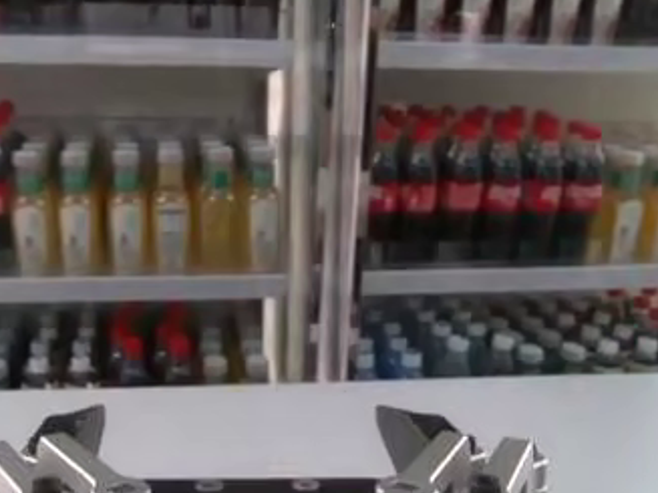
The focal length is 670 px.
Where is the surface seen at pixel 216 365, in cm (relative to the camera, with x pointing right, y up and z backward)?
(-18.6, -19.4, -107.2)

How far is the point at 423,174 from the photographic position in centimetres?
111.0

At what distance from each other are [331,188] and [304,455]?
1.808 ft

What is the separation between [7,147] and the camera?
94.8cm

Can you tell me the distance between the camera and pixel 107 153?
1010mm

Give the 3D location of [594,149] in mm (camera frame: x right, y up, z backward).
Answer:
(421, 156, -1175)

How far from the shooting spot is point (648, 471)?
0.464 metres

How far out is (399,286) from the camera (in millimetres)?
1106

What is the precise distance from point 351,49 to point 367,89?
66mm

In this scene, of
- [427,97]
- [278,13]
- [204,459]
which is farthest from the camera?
[427,97]

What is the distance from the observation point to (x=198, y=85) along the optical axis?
1.302 m

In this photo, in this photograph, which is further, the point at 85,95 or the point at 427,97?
the point at 427,97

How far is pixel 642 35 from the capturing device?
120.0cm

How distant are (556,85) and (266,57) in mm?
769

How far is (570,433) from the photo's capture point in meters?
0.501

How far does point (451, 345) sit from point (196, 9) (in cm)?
69.1

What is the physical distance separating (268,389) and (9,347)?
73.2 cm

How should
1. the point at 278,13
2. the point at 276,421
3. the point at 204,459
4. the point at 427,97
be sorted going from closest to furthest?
the point at 204,459, the point at 276,421, the point at 278,13, the point at 427,97

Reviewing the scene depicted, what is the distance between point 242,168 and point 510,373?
59.2 cm

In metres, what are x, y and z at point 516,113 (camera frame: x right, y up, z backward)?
(0.343, 0.250, -1.342)

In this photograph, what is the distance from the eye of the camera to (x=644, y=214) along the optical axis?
1.238 metres

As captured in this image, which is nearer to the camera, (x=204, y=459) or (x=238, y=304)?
(x=204, y=459)

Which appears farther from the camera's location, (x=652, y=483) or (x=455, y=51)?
(x=455, y=51)
